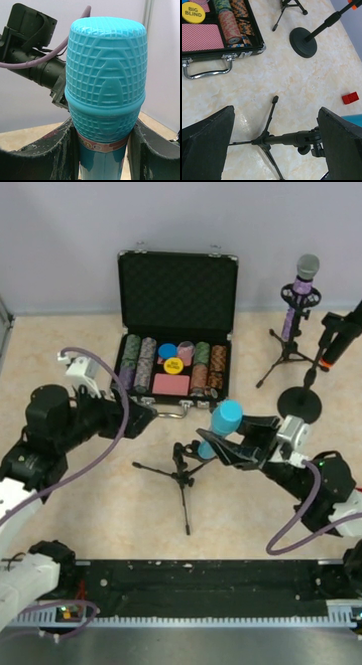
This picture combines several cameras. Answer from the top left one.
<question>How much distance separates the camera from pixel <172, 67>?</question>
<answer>73.2 cm</answer>
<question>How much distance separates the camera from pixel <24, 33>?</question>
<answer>29.6 cm</answer>
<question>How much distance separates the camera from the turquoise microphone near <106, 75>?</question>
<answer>7.2 cm</answer>
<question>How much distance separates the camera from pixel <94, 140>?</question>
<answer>9.7 cm</answer>
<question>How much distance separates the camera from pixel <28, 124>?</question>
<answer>76.7 cm</answer>
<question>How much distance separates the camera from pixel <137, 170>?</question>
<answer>8.1 cm</answer>
